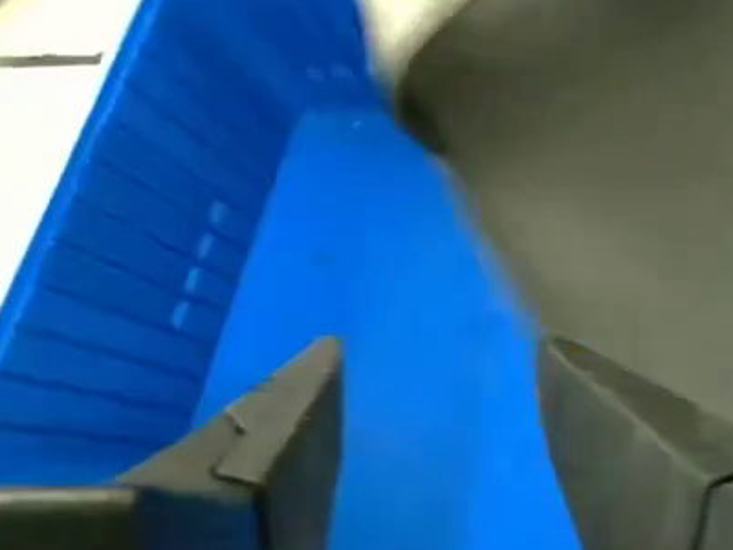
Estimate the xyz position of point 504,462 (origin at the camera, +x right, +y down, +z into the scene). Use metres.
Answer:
(0.098, 0.132, 0.416)

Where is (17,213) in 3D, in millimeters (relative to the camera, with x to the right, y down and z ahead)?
(-456, -81, 796)

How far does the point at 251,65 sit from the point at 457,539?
424 millimetres

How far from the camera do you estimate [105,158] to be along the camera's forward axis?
1.452 feet

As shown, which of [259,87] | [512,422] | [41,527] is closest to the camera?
[41,527]

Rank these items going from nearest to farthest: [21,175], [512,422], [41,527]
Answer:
[41,527]
[512,422]
[21,175]

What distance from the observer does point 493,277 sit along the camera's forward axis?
1.536 ft

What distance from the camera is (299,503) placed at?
7.3 cm

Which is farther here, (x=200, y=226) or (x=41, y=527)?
(x=200, y=226)

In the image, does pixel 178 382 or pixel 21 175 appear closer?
pixel 178 382

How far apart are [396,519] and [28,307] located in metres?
0.296

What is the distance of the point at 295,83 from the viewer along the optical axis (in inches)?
22.13

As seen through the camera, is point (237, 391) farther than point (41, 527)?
Yes

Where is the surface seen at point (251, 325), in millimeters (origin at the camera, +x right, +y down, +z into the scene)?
(-103, 45, 547)

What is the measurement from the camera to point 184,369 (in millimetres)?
524

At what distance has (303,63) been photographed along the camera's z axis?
0.533 m

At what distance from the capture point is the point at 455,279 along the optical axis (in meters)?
0.482

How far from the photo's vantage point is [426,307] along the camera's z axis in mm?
484

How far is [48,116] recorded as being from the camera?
84.5 centimetres

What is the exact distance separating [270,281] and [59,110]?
498 mm

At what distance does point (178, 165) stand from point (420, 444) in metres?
0.296

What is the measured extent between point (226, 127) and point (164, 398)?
0.787ft

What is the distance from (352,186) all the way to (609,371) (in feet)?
1.579
